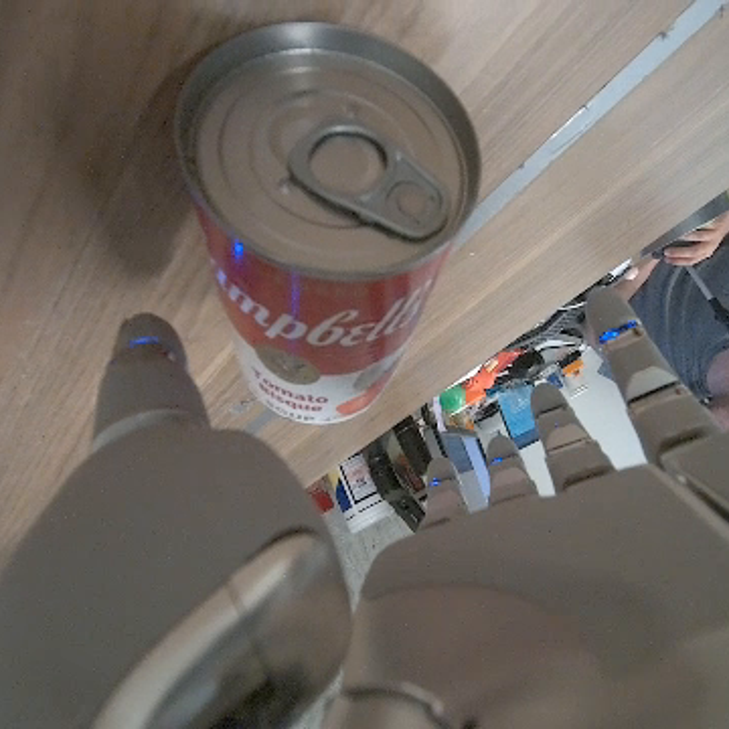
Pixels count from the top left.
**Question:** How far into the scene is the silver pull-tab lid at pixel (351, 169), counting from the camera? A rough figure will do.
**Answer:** 10 centimeters

